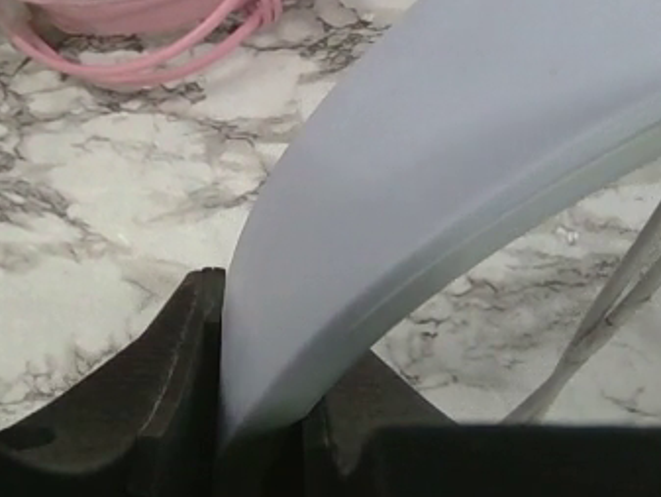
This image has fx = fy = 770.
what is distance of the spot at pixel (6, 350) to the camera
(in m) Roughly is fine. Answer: Around 0.38 meters.
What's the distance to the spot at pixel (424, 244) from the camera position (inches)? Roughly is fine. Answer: Around 3 inches.
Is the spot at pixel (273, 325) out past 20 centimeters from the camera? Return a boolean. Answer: False
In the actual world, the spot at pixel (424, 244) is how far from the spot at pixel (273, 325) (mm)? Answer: Around 24 millimeters.
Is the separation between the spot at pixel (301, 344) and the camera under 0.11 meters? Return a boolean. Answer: True
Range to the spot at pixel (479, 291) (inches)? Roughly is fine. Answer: Around 15 inches.
